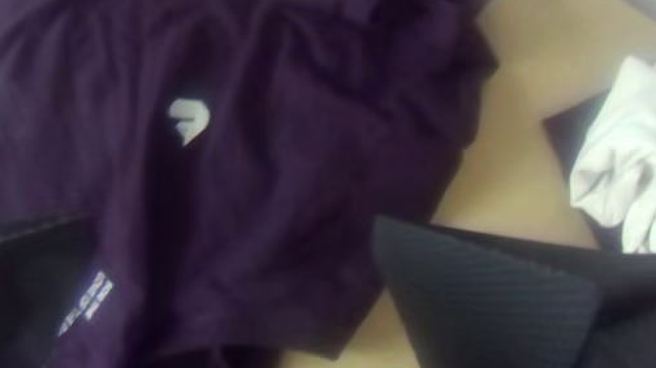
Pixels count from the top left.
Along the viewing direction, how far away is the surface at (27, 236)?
6.6cm

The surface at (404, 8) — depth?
30.0cm

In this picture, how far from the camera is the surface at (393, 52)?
29.6cm

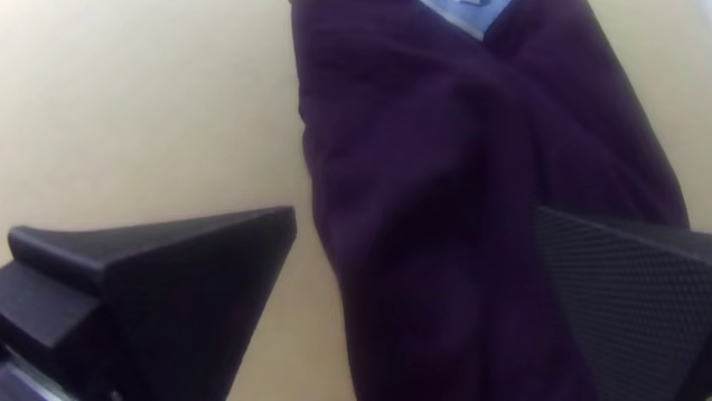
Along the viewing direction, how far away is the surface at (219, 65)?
20.7cm

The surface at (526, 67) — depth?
15.8cm

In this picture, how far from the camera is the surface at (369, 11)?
16.3cm

